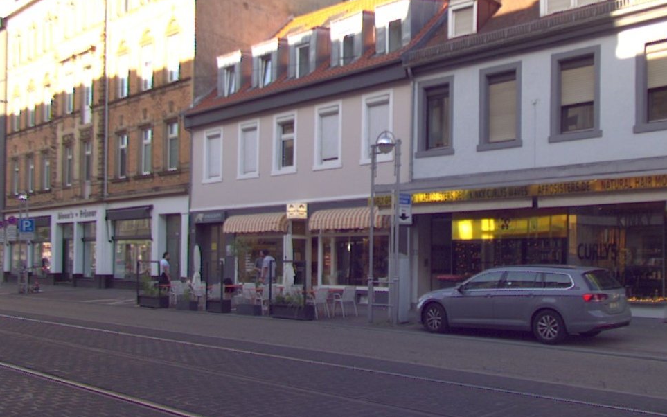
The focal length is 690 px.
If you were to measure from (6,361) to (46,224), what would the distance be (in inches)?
1269

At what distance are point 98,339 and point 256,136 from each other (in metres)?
14.7

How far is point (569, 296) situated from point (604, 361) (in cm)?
179

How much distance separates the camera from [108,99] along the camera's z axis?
3581 centimetres

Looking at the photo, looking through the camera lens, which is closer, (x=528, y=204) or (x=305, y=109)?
(x=528, y=204)

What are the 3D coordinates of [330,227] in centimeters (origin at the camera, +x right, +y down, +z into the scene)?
(-5, 62, 2263)

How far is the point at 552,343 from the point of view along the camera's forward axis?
12583 millimetres

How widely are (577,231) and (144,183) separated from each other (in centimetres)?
2155

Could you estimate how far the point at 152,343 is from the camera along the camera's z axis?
12.3 m

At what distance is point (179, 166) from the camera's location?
30.5 metres

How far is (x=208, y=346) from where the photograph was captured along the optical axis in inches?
466

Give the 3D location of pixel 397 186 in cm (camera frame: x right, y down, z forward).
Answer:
(179, -58, 1900)

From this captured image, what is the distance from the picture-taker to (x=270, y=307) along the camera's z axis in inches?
732

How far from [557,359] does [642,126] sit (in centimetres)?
739

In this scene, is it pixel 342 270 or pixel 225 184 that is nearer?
pixel 342 270

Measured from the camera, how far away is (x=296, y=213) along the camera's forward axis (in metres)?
24.1

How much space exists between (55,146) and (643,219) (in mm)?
31497

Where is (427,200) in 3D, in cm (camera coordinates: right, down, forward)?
(249, -20, 1799)

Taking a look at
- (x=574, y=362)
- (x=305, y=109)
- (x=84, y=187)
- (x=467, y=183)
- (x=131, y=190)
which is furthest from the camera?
(x=84, y=187)

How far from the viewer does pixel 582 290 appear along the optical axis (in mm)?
12395

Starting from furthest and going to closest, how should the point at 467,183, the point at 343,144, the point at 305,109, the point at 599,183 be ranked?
the point at 305,109
the point at 343,144
the point at 467,183
the point at 599,183

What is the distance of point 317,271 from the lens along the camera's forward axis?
27983mm

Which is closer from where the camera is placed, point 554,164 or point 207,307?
point 554,164
